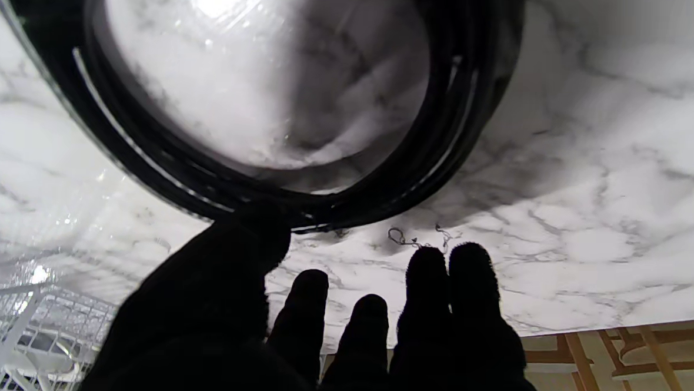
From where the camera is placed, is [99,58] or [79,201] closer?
[99,58]

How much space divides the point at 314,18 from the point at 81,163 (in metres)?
0.131

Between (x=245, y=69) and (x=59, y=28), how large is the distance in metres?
0.052

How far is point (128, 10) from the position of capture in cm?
8.9

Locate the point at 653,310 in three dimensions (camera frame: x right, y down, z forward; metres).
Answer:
(0.244, 0.091, 0.250)

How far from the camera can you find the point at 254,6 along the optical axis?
0.086 m

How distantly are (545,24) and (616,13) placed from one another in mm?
16

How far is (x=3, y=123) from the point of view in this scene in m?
0.127

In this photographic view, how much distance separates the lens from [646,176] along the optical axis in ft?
0.419

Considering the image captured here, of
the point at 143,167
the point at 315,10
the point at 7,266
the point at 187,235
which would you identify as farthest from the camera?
the point at 7,266

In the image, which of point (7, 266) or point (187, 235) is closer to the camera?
point (187, 235)

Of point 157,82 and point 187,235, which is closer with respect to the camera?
point 157,82

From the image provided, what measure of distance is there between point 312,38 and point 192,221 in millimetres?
133

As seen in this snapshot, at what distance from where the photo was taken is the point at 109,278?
10.70 inches

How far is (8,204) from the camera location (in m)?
0.180

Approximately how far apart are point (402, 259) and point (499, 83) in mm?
132

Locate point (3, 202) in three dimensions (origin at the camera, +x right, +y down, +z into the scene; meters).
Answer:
(-0.196, 0.004, 0.180)

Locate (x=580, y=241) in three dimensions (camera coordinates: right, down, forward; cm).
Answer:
(12.6, 2.5, 17.2)

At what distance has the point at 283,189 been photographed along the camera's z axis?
145mm

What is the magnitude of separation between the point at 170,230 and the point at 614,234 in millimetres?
247

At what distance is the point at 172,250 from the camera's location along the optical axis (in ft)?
0.709

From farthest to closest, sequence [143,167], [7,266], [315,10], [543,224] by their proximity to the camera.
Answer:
[7,266]
[543,224]
[143,167]
[315,10]

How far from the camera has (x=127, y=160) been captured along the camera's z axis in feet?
0.412
